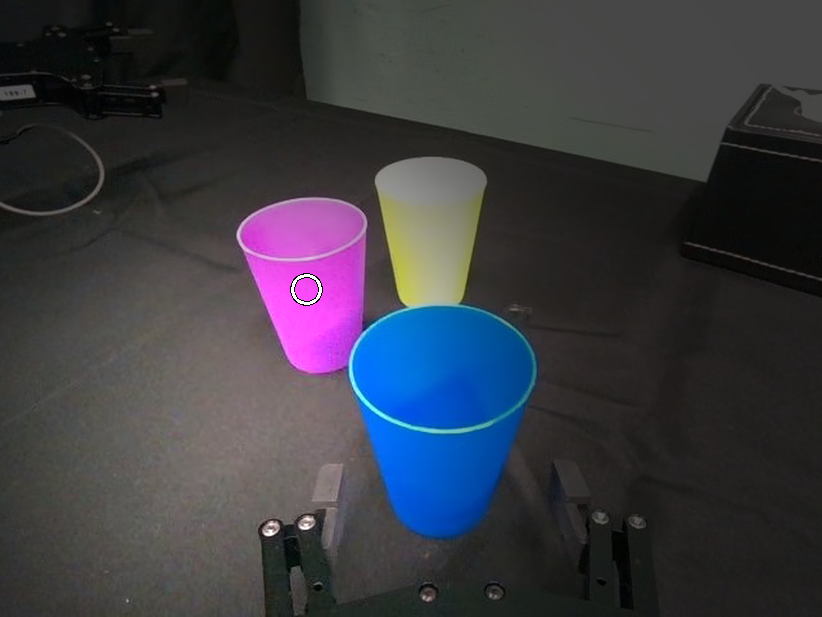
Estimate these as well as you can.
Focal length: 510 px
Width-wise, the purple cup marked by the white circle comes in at 54 mm.
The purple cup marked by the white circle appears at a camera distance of 237 mm.
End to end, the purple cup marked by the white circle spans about 94 mm.
